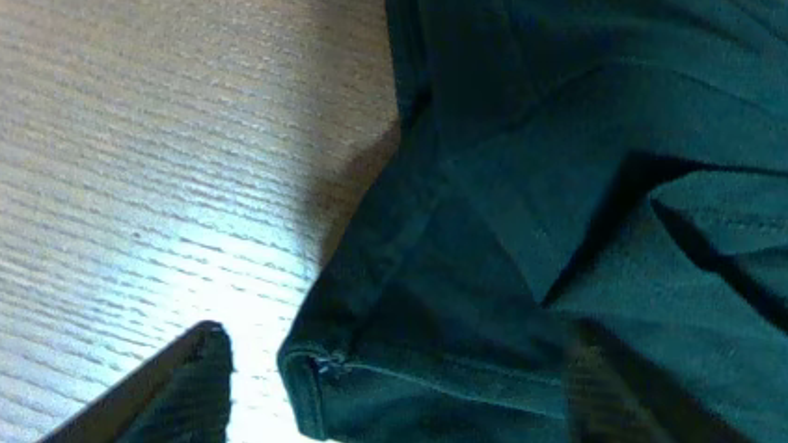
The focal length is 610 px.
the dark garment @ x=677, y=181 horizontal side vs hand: Right.
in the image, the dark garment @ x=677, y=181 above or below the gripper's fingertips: Above.
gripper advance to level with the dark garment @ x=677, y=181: 3.0 in.
